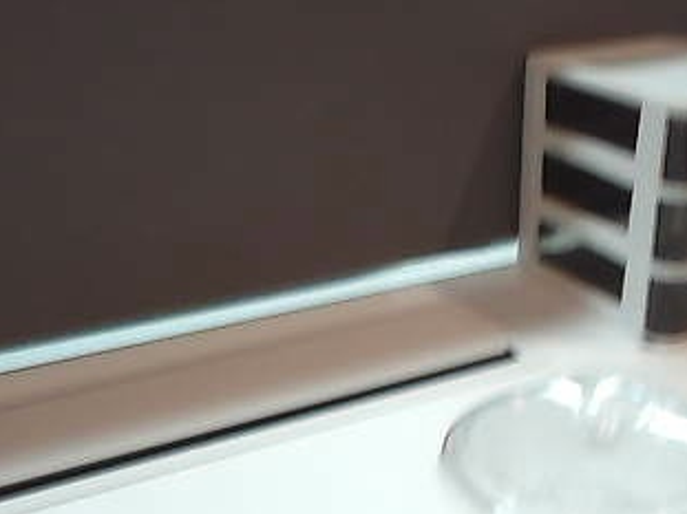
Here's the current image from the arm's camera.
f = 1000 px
**From this vantage point, how far off is the spot at pixel <217, 263>? Use centimeters. Return JSON.**
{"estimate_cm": 64.0}

**Please compute the straight-line distance between the spot at pixel <217, 263> and the spot at pixel <568, 473>. Use centimeters. Return JSON.**
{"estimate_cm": 37.5}

**What distance is there between the spot at pixel <151, 316> and the spot at pixel <341, 345>? Use centimeters. Return JSON.**
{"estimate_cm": 11.8}

**In this picture, how far from the camera is the spot at pixel <350, 243>? Use centimeters. Return JSON.**
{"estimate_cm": 67.6}

**Checking: how far is the spot at pixel <350, 243> from the spot at pixel <407, 223>? Use centimeters. Return JSON.**
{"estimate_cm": 4.4}

